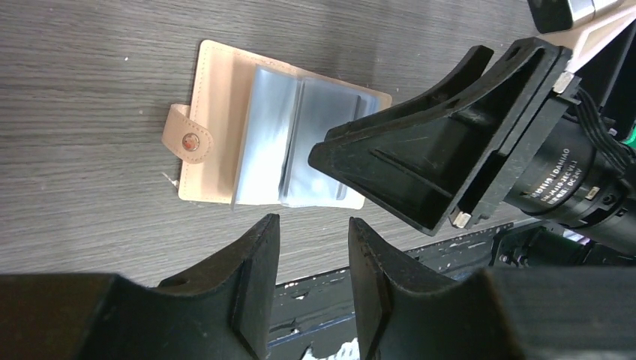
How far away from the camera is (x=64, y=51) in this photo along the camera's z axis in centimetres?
16.8

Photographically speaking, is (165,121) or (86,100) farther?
(165,121)

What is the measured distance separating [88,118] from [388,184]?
0.567ft

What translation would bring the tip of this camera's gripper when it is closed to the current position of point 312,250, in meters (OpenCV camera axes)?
(-0.002, 0.045, 0.146)

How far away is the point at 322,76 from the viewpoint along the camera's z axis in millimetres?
246

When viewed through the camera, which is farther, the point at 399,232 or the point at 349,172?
the point at 399,232

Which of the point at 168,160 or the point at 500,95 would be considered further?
the point at 168,160

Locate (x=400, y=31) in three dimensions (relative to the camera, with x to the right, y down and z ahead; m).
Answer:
(0.069, -0.127, 0.271)

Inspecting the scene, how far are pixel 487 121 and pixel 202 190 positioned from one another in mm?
180

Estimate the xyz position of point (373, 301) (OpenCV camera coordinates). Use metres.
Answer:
(0.014, 0.030, 0.081)

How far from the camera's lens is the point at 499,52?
343 mm

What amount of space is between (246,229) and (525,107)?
19.8cm

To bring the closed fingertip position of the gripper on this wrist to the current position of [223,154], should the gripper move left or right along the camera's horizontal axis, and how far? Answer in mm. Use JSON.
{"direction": "left", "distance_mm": 63}

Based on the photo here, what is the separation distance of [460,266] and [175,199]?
372 mm

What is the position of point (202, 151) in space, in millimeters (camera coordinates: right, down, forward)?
(-71, -19, 199)

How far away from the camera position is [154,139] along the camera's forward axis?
20.2 cm

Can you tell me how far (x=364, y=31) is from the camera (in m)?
0.253

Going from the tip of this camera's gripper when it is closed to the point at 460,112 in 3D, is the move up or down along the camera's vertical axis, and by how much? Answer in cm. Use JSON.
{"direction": "up", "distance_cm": 5.1}

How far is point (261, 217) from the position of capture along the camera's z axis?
0.845 ft

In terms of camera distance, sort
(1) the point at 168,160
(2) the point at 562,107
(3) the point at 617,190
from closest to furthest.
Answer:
(2) the point at 562,107, (3) the point at 617,190, (1) the point at 168,160

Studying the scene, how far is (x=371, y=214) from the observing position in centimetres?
31.9

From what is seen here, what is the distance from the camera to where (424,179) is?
0.170m

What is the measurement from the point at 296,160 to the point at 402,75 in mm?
126

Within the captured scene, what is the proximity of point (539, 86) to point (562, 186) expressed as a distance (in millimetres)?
62

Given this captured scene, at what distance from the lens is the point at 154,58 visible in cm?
18.9

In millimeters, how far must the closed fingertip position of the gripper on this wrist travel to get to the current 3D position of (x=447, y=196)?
71

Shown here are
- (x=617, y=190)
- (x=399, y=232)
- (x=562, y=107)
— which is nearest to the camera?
(x=562, y=107)
